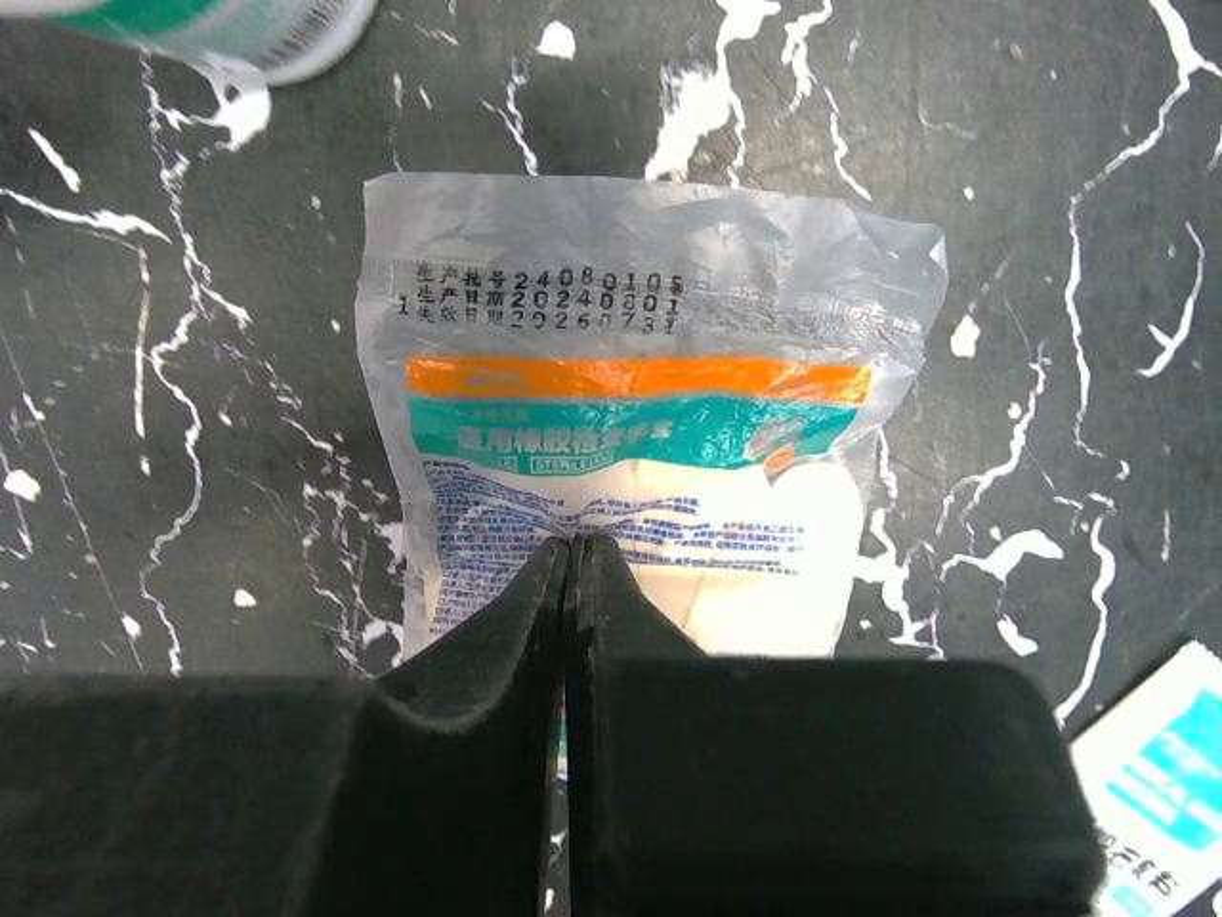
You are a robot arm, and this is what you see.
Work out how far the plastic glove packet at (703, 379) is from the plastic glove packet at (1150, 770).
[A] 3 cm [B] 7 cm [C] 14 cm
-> [C] 14 cm
